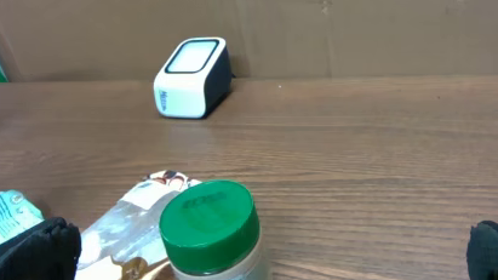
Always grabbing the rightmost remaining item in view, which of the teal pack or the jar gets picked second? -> the teal pack
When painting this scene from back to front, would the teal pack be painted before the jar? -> yes
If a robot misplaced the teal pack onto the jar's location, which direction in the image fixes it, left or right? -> left
